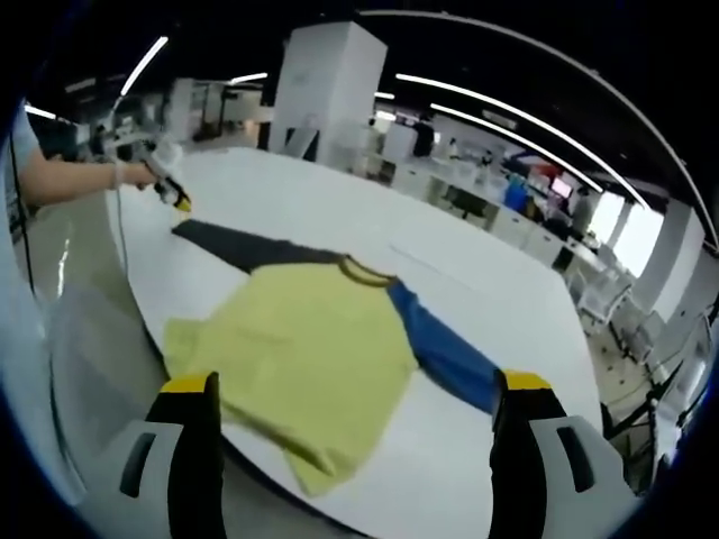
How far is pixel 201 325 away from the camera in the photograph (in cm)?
30.5

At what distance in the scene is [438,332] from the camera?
0.41m

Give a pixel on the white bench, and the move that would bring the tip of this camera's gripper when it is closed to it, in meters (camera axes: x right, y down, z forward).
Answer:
(337, 219), offset (-0.067, -0.212, 0.597)

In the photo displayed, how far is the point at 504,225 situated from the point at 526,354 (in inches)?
80.40

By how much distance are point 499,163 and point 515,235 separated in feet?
14.77

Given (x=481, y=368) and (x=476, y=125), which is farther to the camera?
(x=476, y=125)

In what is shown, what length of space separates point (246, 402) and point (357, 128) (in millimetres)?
2874

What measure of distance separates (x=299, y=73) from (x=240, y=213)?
9.712 ft

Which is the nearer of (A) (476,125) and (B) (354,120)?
(B) (354,120)

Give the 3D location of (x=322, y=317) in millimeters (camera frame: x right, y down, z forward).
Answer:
(-54, 78, 386)

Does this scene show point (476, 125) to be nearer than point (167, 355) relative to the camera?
No

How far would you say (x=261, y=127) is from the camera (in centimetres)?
306.2

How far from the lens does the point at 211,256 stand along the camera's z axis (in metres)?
0.45

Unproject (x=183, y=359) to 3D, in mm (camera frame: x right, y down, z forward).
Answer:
(-235, 123, 247)

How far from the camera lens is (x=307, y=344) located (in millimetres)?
334

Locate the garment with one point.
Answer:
[303,348]

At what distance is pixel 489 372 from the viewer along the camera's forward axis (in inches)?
13.68

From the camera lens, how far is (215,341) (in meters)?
0.29

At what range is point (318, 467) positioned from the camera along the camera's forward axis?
19.1 cm
